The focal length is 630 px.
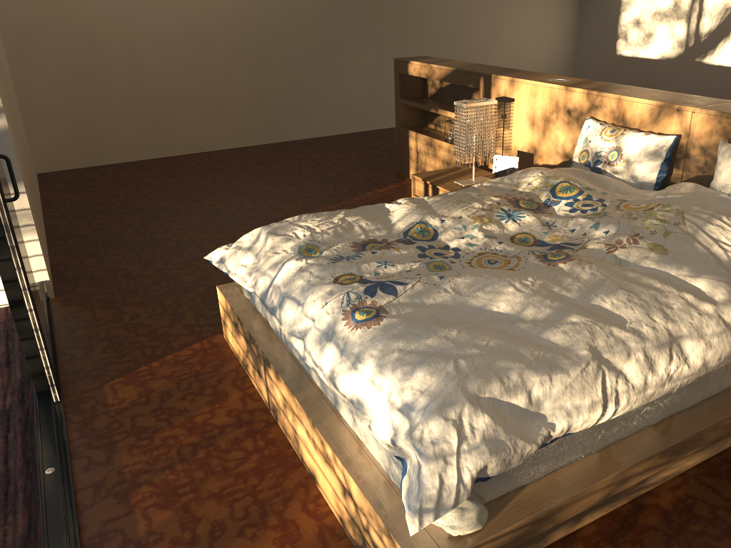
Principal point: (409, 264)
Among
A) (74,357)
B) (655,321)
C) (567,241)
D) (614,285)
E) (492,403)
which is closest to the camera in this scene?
(492,403)

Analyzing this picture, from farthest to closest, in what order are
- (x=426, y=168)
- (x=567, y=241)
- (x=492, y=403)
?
(x=426, y=168) → (x=567, y=241) → (x=492, y=403)

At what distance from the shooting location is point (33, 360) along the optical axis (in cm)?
252

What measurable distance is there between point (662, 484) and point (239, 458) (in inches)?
56.2

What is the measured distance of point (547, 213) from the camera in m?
2.74

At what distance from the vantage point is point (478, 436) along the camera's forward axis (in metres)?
1.48

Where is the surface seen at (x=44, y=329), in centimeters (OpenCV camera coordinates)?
(-155, 27, 267)

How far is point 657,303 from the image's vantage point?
194cm

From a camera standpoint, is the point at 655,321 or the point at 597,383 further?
the point at 655,321

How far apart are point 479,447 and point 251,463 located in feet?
3.42

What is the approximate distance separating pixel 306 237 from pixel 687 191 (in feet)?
5.35

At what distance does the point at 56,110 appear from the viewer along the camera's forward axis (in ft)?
18.6

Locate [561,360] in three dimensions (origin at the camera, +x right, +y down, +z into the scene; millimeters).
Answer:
(409, 259, 1701)

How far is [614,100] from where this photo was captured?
131 inches

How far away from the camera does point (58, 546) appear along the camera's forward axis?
1855 millimetres

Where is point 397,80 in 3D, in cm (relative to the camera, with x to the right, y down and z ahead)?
(-10, -154, 526)

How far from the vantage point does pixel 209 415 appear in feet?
7.98

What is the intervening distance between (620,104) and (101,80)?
471 cm

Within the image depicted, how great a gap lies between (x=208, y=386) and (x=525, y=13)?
6.75m

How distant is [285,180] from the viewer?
5.44 m

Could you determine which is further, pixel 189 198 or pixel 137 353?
pixel 189 198

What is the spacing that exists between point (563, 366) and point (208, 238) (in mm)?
3074

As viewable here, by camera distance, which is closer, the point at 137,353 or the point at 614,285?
the point at 614,285
